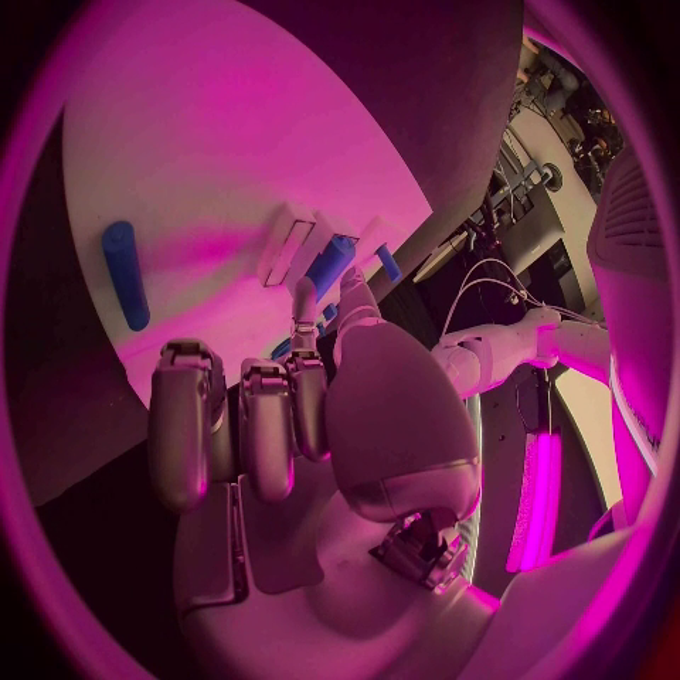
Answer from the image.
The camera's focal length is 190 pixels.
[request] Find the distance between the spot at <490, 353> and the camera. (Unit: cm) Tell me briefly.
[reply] The spot at <490, 353> is at a depth of 29.5 cm.
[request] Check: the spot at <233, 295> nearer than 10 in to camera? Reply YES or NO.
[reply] YES
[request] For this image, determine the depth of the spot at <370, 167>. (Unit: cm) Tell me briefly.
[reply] The spot at <370, 167> lies at roughly 11.7 cm from the camera.
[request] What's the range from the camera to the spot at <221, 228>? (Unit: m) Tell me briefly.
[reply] Seen from the camera, the spot at <221, 228> lies at a depth of 0.087 m.
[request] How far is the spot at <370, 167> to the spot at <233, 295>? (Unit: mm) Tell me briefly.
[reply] A string stretched from the spot at <370, 167> to the spot at <233, 295> would measure 132 mm.
